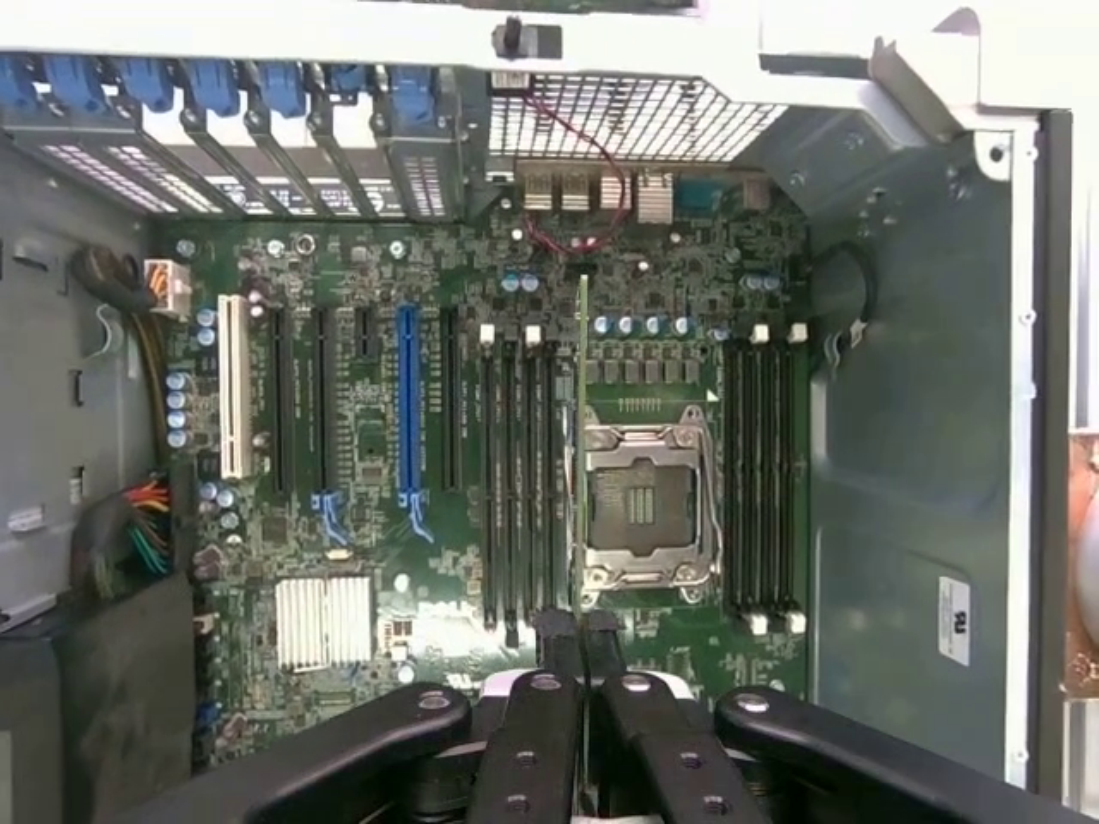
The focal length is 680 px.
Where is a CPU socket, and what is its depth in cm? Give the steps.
Location: (655, 536)
Edge pixels: (645, 427), (652, 588)
Size in the image = sqrt((652 - 645)^2 + (588 - 427)^2) = 161 px
True size: about 8.4 cm
Depth = focal length * true size / size in the image = 680 * 8.4 / 161 = 35.5 cm
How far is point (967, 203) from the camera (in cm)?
23.4
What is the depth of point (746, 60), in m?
0.21
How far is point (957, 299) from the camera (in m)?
0.24
